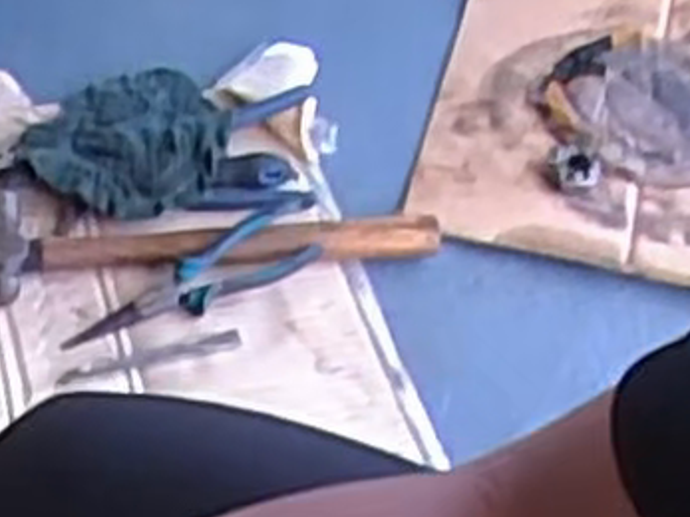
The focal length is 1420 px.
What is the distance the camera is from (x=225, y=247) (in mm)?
1049

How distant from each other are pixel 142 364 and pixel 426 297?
225 millimetres

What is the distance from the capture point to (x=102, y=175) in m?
1.067

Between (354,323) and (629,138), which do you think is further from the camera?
(629,138)

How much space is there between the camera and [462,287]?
1.085 meters

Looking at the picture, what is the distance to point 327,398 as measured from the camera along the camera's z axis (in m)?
0.999

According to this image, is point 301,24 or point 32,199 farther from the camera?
point 301,24

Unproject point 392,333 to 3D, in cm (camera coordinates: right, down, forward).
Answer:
(3.3, 5.4, 104.0)

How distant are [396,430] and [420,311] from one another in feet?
0.356

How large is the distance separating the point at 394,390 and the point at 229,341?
4.79 inches

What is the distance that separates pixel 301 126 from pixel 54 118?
20.1 centimetres

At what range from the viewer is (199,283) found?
3.361 feet

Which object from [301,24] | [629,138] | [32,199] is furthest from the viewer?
[301,24]

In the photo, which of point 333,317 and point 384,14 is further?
point 384,14

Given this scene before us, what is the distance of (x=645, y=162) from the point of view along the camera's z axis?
3.950ft

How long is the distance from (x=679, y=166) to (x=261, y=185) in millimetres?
360

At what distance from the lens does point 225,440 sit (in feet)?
2.224

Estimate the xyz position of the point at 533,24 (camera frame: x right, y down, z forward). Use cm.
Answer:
(16.9, -21.3, 131.6)

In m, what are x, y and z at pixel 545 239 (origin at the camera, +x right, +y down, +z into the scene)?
(0.154, -0.015, 1.131)

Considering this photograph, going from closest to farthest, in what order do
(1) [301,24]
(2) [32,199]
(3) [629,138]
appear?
(2) [32,199] < (3) [629,138] < (1) [301,24]

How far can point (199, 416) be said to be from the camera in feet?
2.221

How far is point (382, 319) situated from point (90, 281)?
215 mm

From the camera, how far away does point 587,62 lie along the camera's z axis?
1.276 m
